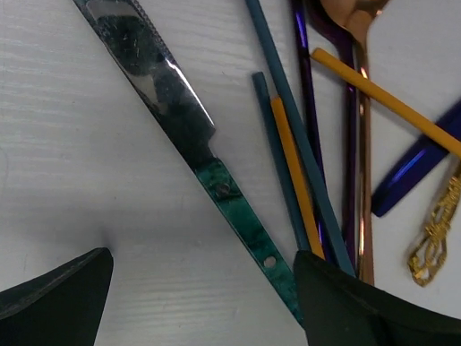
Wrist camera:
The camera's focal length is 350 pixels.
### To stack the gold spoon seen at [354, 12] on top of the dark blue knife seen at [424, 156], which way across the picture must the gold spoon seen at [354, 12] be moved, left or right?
right

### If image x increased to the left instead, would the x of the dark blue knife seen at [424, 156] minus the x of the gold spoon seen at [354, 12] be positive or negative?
negative

